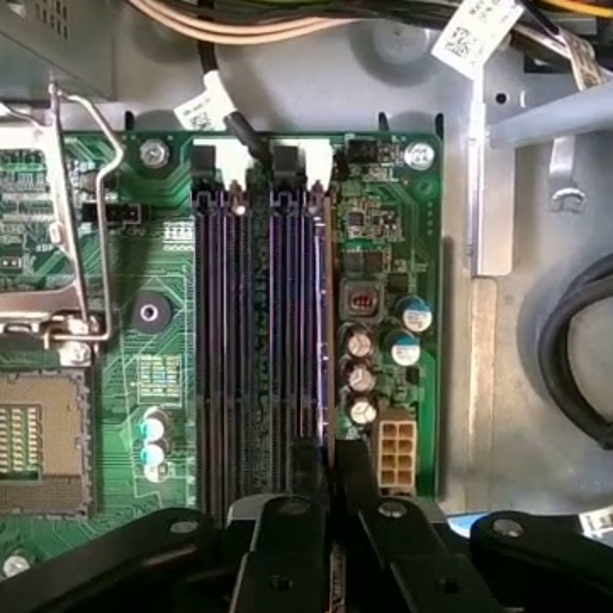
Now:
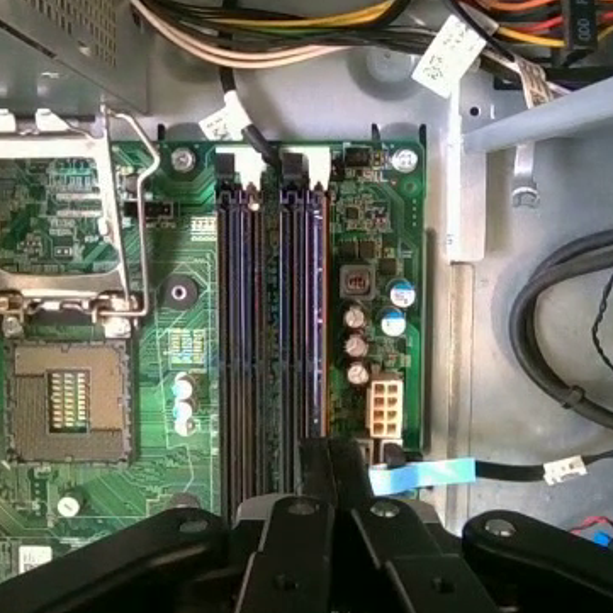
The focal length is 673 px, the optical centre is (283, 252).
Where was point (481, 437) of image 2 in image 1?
[504, 480]
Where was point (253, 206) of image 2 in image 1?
[238, 209]
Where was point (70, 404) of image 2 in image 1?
[19, 445]
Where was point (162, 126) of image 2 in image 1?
[130, 114]
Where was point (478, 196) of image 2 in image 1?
[504, 198]
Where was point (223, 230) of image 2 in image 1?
[201, 238]
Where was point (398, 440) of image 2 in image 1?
[410, 489]
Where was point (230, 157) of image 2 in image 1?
[209, 150]
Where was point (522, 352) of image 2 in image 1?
[553, 382]
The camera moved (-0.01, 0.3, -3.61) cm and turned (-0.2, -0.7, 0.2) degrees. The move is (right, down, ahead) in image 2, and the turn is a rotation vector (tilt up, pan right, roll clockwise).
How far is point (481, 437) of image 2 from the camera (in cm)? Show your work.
In image 1: (504, 480)
Lens distortion: small
Without the rotation = (504, 480) rotated by (0.2, 0.7, -0.2) degrees = (514, 478)
Parallax in y = 478 - 437 = 41 px
Pixels from centre = 478 - 252 = 226 px
Depth = (focal length * move down - pixels from centre * move ahead) / parallax = (673 * 0.3 - 226 * (-3.61)) / 41 = (201.9 - (-815.86)) / 41 = 1017.76 / 41 = 24.8 cm
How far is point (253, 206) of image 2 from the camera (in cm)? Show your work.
In image 1: (238, 209)
Lens distortion: small
Without the rotation = (238, 209) rotated by (0.2, 0.7, -0.2) degrees = (246, 207)
Parallax in x = 246 - 253 = -7 px, too small to triangulate
Depth ~ 21.5 cm
